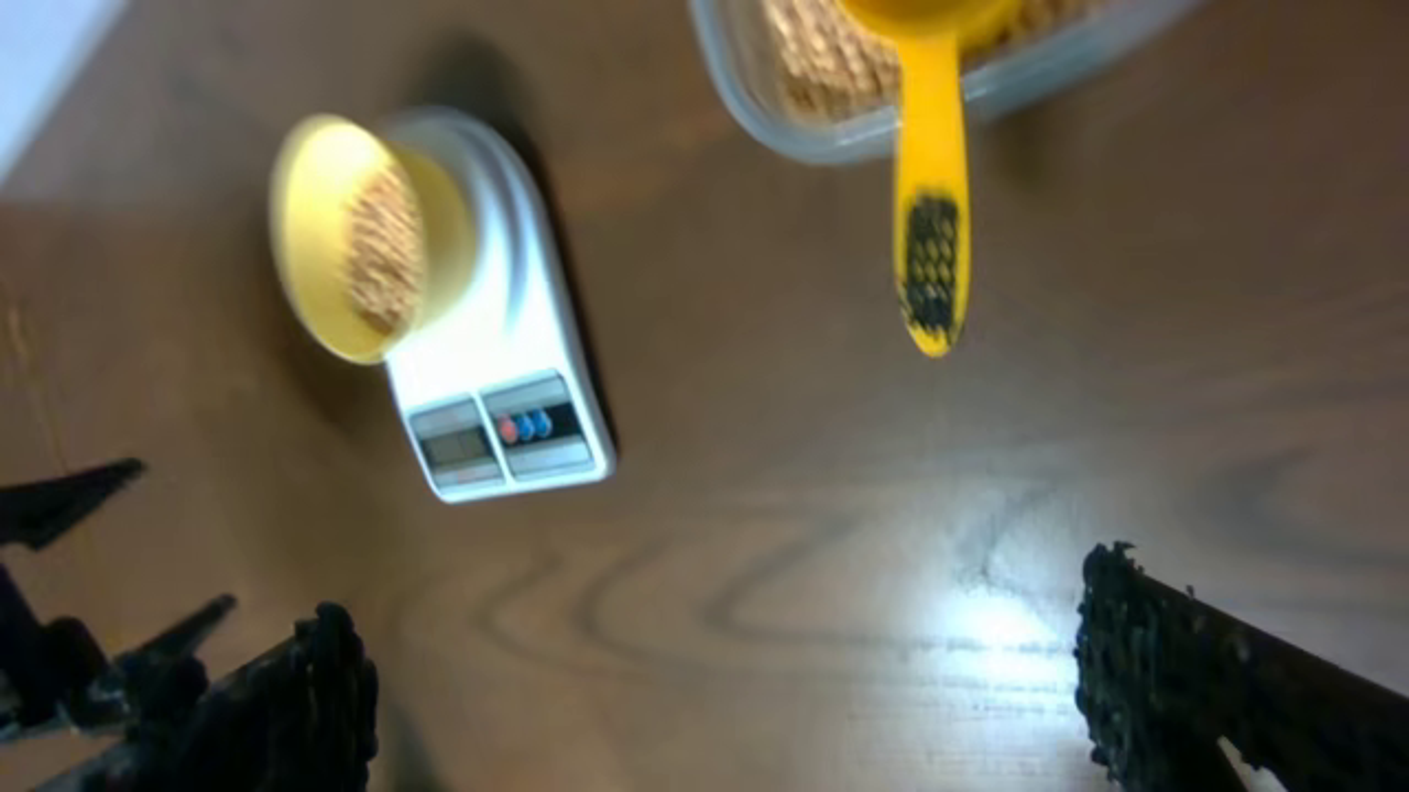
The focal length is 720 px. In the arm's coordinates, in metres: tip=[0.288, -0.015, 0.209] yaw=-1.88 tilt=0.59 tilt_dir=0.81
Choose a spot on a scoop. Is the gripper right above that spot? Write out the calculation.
Scoop: at (932, 276)
Where the gripper would land: (996, 393)
Error right in the picture: about -0.010 m
Error up in the picture: about 0.047 m
Picture right, in the arm's axes = (cos(yaw), sin(yaw)) = (cos(-1.88), sin(-1.88)) = (-0.304, -0.953)
Picture up, in the arm's axes = (-sin(yaw), cos(yaw)) = (0.953, -0.304)
Move = error right * picture right + error up * picture up = -0.010 * (-0.304, -0.953) + 0.047 * (0.953, -0.304) = (0.048, -0.005) m
New position = tip + move = (0.288, -0.015) + (0.048, -0.005) = (0.336, -0.020) m
Length of the move = sqrt(0.048^2 + (-0.005)^2) = 0.048 m
Lined up (within 0.02 m)? 0.048 >= 0.02, so no
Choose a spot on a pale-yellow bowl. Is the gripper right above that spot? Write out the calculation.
Pale-yellow bowl: at (335, 155)
Where the gripper would land: (996, 393)
Error right in the picture: about -0.314 m
Error up in the picture: about 0.105 m
Picture right, in the arm's axes = (cos(yaw), sin(yaw)) = (cos(-1.88), sin(-1.88)) = (-0.304, -0.953)
Picture up, in the arm's axes = (-sin(yaw), cos(yaw)) = (0.953, -0.304)
Move = error right * picture right + error up * picture up = -0.314 * (-0.304, -0.953) + 0.105 * (0.953, -0.304) = (0.196, 0.267) m
New position = tip + move = (0.288, -0.015) + (0.196, 0.267) = (0.484, 0.252) m
Length of the move = sqrt(0.196^2 + 0.267^2) = 0.331 m
Lined up (within 0.02 m)? 0.331 >= 0.02, so no
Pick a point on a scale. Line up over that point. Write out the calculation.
Scale: at (487, 370)
Where the gripper would land: (996, 393)
Error right in the picture: about -0.270 m
Error up in the picture: about -0.011 m, after correcting for the viewing angle (in raw pixels, the point is above the landing spot)
Picture right, in the arm's axes = (cos(yaw), sin(yaw)) = (cos(-1.88), sin(-1.88)) = (-0.304, -0.953)
Picture up, in the arm's axes = (-sin(yaw), cos(yaw)) = (0.953, -0.304)
Move = error right * picture right + error up * picture up = -0.270 * (-0.304, -0.953) + (-0.011) * (0.953, -0.304) = (0.072, 0.261) m
New position = tip + move = (0.288, -0.015) + (0.072, 0.261) = (0.360, 0.246) m
Length of the move = sqrt(0.072^2 + 0.261^2) = 0.271 m
Lined up before moving (within 0.02 m)? 0.271 >= 0.02, so no
